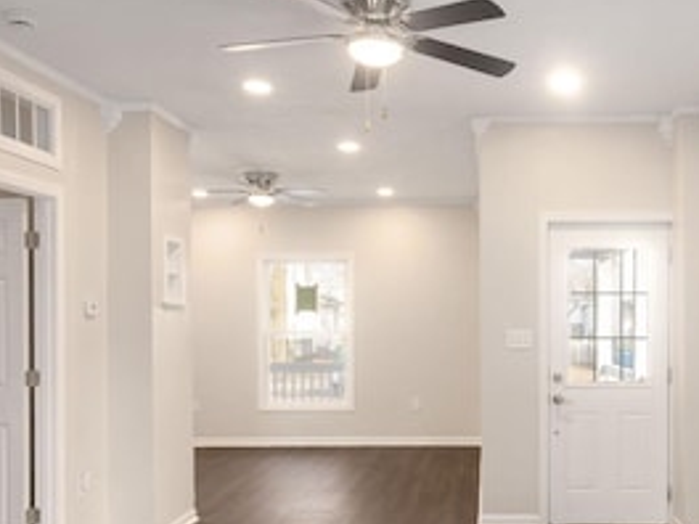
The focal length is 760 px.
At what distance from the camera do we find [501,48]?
387cm

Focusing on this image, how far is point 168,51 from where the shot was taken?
13.9ft

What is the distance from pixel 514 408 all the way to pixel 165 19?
3100mm

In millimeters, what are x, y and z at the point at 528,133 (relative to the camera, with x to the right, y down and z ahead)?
(1246, -869, 5145)

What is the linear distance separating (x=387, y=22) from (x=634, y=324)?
291 centimetres

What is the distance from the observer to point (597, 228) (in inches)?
202

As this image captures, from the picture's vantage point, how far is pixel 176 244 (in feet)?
18.2

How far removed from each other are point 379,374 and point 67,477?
4.71 m

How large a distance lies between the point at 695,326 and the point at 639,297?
1.59 feet

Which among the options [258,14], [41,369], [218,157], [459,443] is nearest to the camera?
[258,14]

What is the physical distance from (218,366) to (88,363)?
4.46 meters

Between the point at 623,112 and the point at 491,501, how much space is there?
2.78 metres

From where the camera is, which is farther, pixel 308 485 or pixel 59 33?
pixel 308 485

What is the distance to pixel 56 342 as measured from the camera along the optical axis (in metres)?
4.59

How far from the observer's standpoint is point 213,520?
18.8ft

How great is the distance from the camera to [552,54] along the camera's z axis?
3.92 meters

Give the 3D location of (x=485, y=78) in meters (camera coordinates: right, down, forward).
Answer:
(0.79, -1.02, 4.30)

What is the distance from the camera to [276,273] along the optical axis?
30.8 feet

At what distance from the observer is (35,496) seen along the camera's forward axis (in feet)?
14.9

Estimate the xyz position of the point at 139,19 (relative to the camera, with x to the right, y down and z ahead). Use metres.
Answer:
(-0.92, -1.09, 3.82)

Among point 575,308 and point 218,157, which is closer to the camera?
point 575,308

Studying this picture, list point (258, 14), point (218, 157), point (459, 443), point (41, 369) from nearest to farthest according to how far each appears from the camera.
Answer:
point (258, 14)
point (41, 369)
point (218, 157)
point (459, 443)
